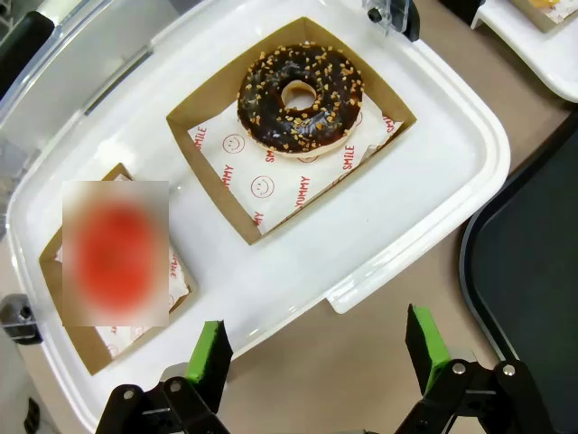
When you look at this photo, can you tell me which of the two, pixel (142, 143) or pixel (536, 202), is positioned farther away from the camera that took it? pixel (142, 143)
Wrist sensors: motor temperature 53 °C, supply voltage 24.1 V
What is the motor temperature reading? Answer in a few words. 53 °C
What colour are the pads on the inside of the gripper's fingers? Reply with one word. Green
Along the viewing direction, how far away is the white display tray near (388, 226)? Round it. 9 in
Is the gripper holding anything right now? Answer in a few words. No, it's empty.
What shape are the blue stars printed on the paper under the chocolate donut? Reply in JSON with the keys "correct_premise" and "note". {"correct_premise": false, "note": "The paper has no blue stars; it is printed with red smiley faces and red words."}
